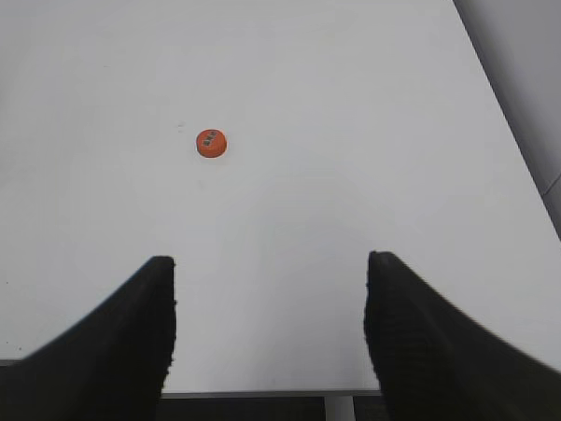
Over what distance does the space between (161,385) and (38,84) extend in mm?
477

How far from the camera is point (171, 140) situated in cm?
44.7

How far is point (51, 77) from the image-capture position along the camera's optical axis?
1.619 ft

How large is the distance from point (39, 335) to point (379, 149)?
330mm

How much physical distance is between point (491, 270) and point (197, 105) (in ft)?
1.041

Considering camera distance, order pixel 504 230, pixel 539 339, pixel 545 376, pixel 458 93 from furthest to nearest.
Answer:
pixel 458 93 > pixel 504 230 > pixel 539 339 > pixel 545 376

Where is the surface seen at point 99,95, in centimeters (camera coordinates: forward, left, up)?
(47.9, 19.1, 12.1)

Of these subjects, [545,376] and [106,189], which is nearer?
[545,376]

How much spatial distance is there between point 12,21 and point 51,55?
0.293 feet

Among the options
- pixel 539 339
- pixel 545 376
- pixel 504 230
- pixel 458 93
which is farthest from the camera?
pixel 458 93

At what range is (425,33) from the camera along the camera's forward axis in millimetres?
547

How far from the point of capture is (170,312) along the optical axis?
0.112 m

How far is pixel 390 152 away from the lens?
445 mm

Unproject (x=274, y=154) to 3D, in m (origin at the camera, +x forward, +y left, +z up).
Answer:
(0.440, 0.005, 0.054)

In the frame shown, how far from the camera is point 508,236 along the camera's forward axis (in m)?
0.397

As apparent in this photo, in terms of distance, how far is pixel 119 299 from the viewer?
0.094 m

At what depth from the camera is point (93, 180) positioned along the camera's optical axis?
0.420 metres

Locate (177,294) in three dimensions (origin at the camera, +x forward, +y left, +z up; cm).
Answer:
(36.2, 8.0, -6.6)

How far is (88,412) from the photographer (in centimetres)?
6.7

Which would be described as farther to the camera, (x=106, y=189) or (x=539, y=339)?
(x=106, y=189)

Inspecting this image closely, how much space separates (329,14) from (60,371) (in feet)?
1.866

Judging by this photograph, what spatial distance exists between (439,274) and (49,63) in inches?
18.09
